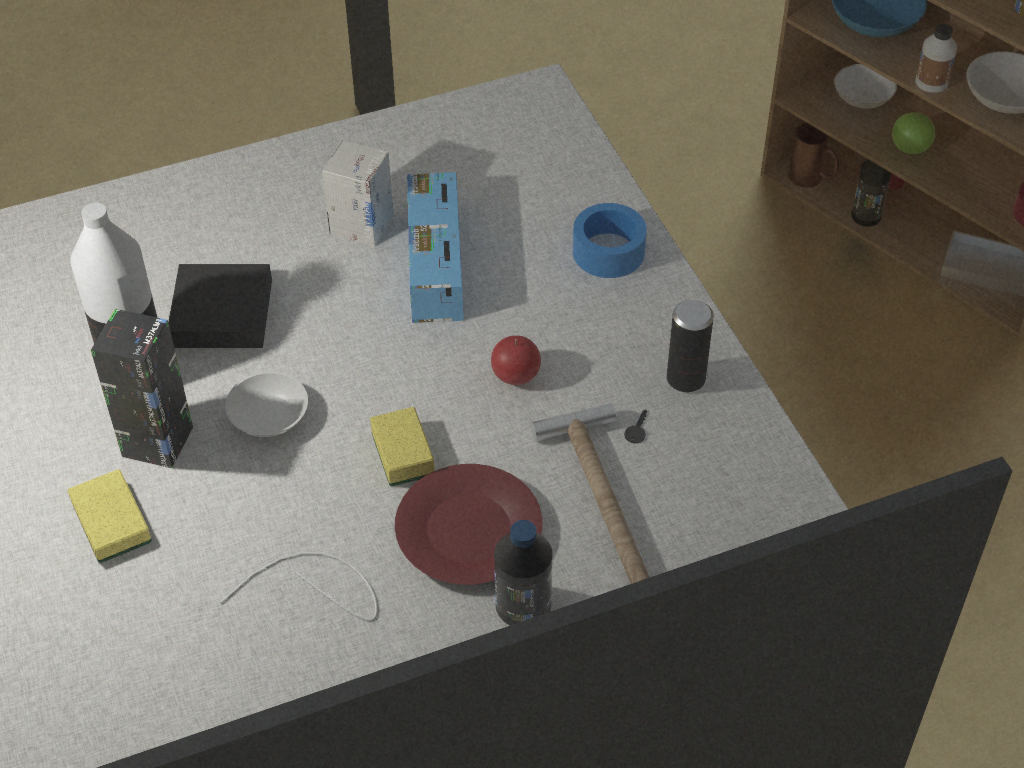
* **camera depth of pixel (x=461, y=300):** 2.34 meters
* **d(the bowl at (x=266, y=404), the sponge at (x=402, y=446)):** 0.21 meters
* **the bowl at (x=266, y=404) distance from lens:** 2.27 meters
